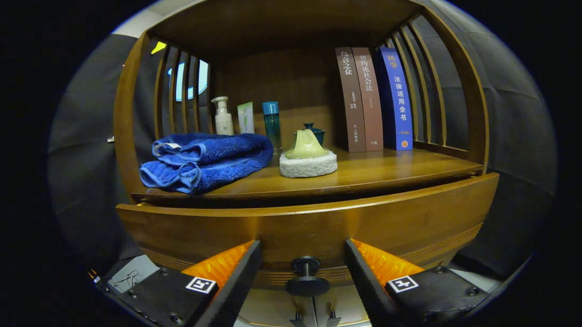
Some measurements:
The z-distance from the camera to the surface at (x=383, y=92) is 12.0 inches.
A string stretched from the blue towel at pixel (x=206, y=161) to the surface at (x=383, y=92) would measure 13.9 inches.
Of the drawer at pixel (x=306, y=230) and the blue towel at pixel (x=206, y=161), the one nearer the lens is the drawer.
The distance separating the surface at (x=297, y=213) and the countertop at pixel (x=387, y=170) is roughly 5.2 inches.
